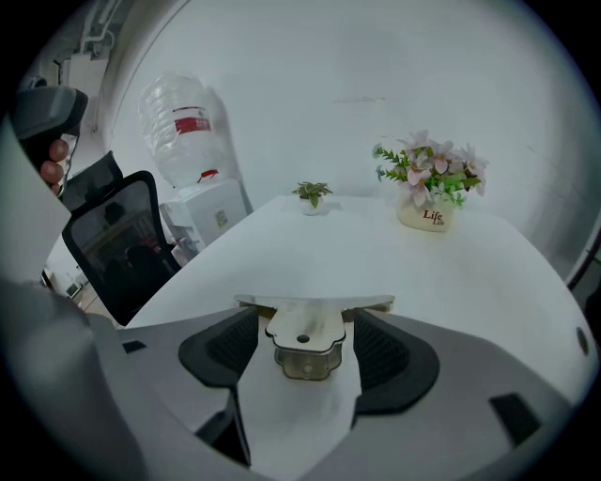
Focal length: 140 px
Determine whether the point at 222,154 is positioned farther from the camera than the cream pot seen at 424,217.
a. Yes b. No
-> a
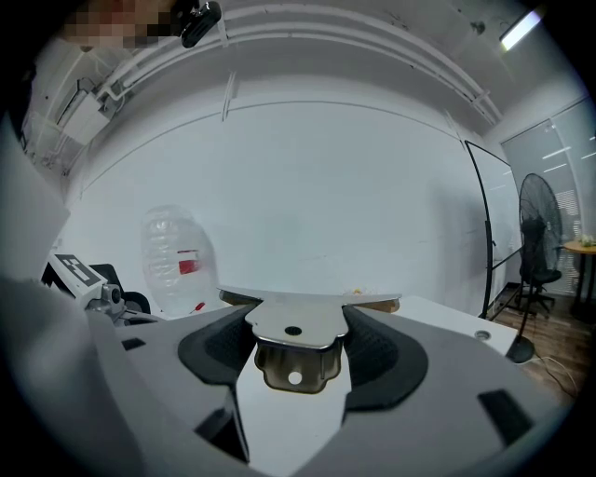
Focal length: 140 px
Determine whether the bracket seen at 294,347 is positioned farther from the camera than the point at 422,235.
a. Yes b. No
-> b
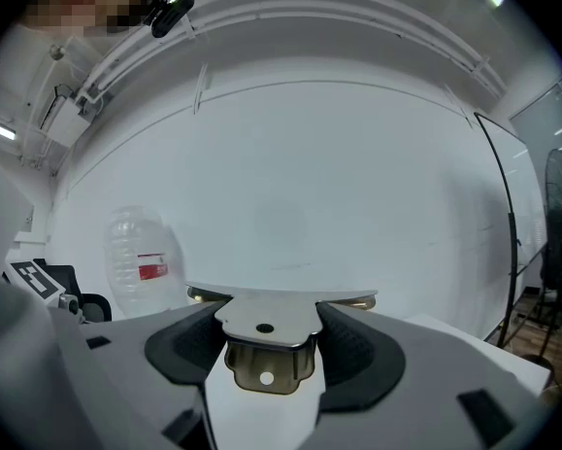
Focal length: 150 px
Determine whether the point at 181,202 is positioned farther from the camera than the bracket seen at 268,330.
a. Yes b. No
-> a
